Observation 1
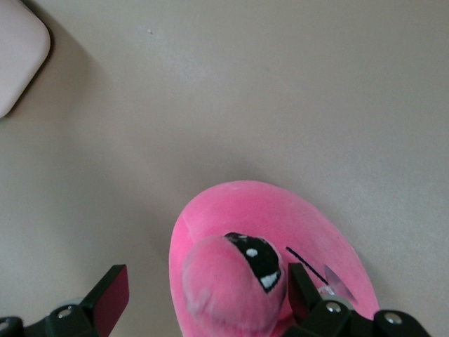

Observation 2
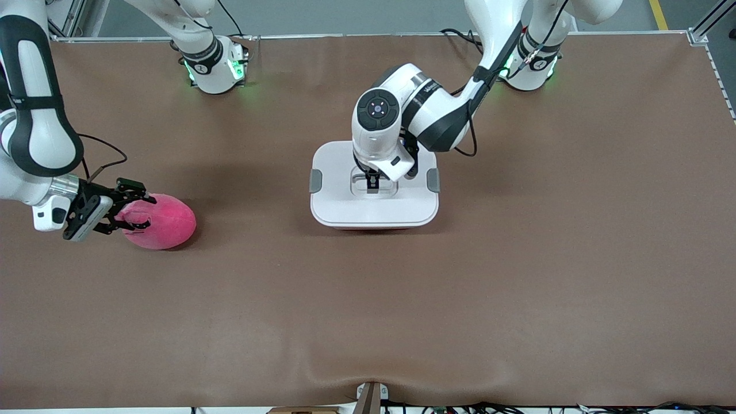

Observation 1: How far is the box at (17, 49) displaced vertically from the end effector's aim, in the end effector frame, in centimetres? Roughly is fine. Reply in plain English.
Around 21 cm up, I think.

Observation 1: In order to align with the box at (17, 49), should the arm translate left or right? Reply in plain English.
Left, that's it.

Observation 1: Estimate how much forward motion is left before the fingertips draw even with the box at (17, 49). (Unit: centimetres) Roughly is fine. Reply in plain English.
26 cm.

